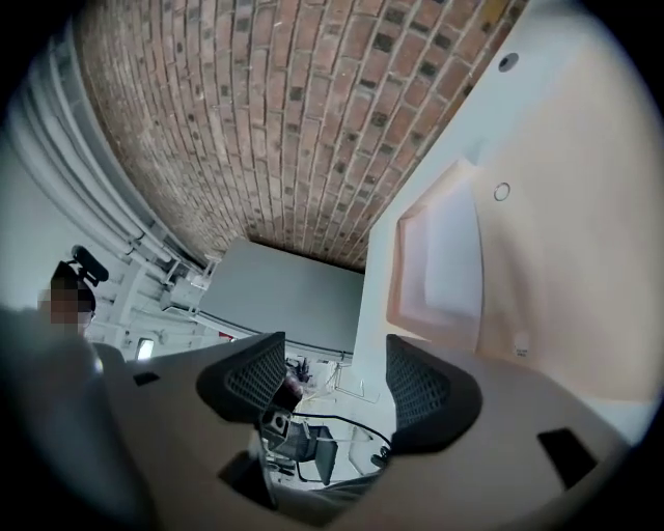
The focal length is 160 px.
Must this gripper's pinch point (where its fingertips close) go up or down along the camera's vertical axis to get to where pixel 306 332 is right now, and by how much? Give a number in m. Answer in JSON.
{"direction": "down", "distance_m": 0.313}

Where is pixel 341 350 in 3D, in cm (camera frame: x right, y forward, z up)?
(4.8, 77.5, -46.8)

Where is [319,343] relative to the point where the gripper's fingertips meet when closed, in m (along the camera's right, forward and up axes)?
(-0.065, 0.657, -0.371)

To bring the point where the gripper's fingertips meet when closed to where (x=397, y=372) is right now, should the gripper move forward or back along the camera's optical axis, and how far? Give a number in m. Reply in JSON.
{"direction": "back", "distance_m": 0.031}

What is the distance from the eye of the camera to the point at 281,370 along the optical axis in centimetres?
8.5

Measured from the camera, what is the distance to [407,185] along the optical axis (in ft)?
1.49

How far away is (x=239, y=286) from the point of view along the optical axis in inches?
30.87

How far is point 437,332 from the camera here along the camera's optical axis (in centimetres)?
20.9

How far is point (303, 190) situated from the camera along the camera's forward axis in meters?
0.59

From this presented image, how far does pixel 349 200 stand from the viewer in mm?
598

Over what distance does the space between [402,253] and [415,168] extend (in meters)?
0.30

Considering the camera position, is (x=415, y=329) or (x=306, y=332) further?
(x=306, y=332)

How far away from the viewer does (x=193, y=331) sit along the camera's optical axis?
91.46 inches

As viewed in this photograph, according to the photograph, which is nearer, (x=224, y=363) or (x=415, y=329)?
(x=224, y=363)

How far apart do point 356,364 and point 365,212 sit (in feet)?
1.88

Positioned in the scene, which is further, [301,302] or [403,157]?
[301,302]

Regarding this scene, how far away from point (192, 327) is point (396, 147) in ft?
12.54

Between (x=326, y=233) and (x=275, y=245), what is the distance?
1.392 ft

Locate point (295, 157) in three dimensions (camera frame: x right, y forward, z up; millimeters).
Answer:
(-128, 469, 358)

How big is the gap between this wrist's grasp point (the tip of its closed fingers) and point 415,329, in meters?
0.23

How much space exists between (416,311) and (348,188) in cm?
47.1

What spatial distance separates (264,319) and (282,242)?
1.610ft

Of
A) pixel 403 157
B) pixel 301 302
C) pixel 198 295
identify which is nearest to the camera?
pixel 403 157

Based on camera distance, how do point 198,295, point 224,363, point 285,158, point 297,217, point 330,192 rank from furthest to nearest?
1. point 198,295
2. point 297,217
3. point 330,192
4. point 285,158
5. point 224,363

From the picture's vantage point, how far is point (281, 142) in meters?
0.42

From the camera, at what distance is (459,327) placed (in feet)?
0.57

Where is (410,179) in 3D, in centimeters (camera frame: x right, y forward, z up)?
(24.7, 43.9, 26.4)
